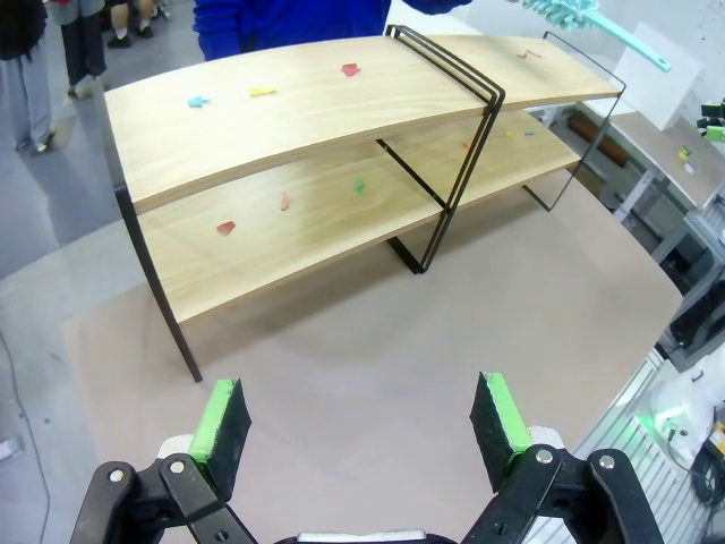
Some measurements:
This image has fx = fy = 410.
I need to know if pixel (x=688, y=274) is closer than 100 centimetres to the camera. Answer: No
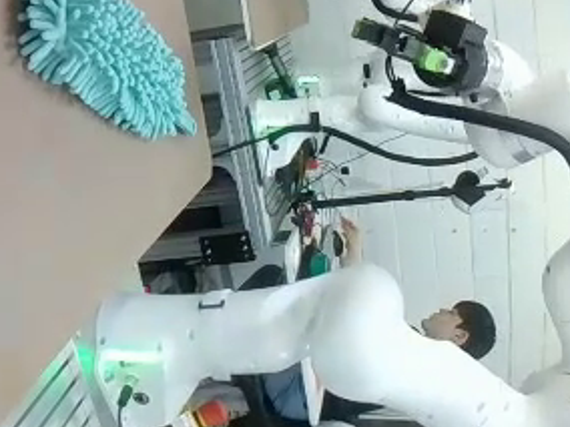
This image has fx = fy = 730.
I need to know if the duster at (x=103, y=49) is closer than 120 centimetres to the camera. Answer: Yes
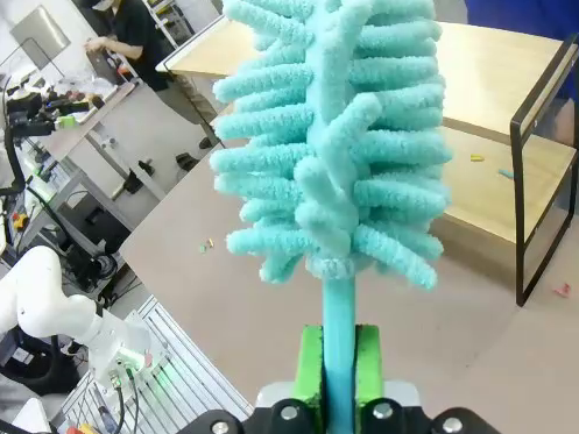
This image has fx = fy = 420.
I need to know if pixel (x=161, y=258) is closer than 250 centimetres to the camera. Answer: Yes
